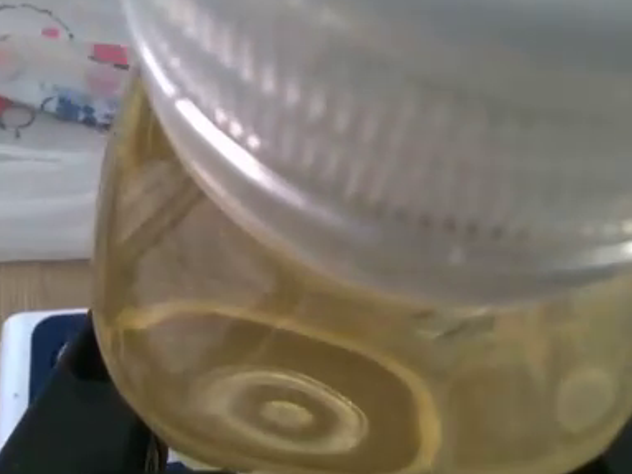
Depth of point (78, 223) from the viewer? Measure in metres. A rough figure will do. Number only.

0.30

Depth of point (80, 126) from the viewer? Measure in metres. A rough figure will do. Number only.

0.39

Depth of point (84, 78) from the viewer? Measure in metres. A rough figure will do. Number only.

0.40

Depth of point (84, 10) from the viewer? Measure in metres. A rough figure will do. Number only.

0.35

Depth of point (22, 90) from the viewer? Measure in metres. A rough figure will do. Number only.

0.38

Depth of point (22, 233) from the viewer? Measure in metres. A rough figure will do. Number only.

0.30

